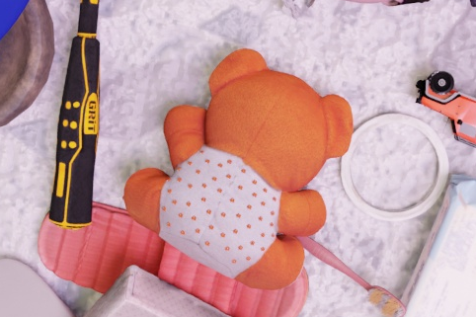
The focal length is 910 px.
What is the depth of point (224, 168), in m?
0.697
